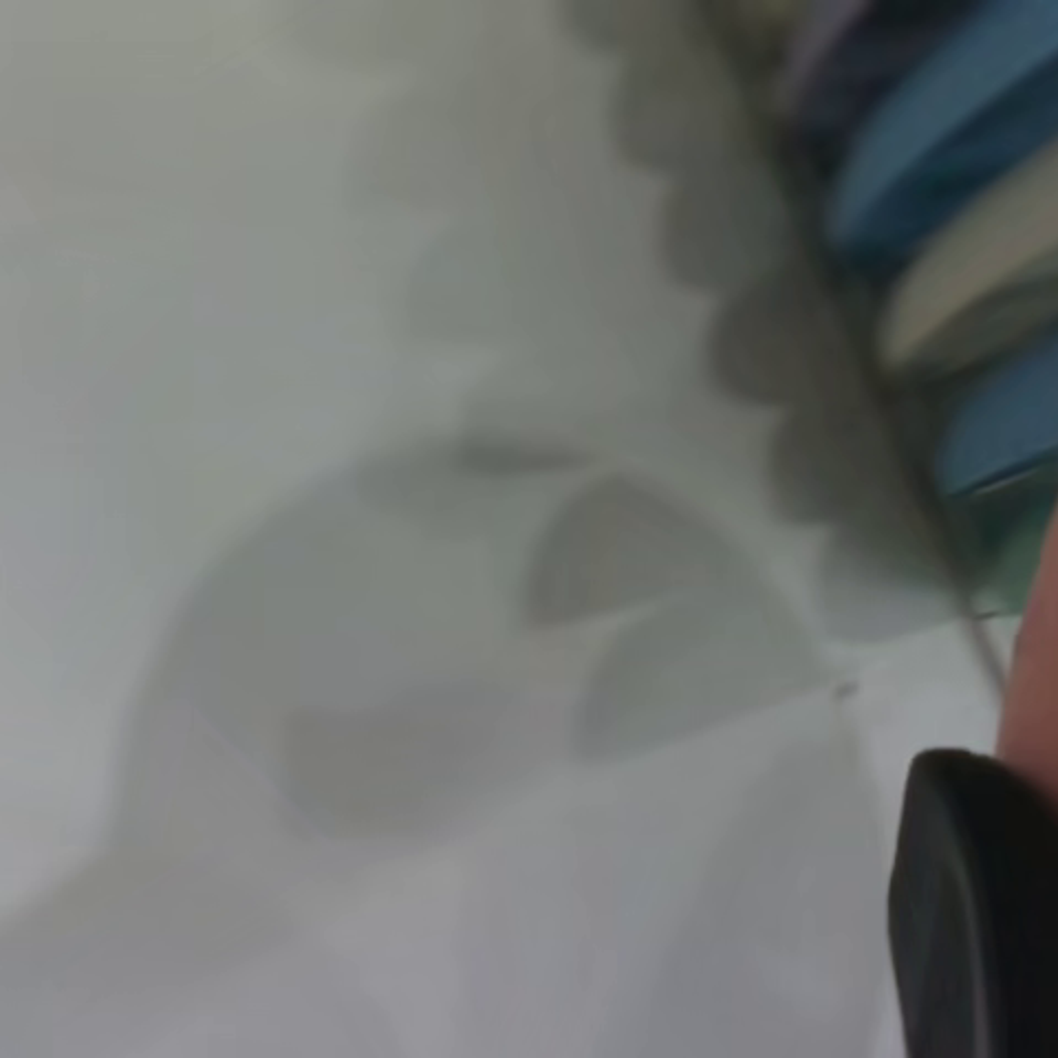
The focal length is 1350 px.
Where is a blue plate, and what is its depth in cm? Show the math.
Pixel: (1028, 67)
Edges: (947, 43), (1030, 154)
Apparent size = √((1030 − 947)² + (154 − 43)²) = 139 px
True size ≈ 3.4 cm
Depth = focal length × true size / apparent size = 1350 × 3.4 / 139 = 33.0 cm
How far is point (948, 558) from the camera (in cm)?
41.1
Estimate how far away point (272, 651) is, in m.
0.307
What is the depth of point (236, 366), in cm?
31.9
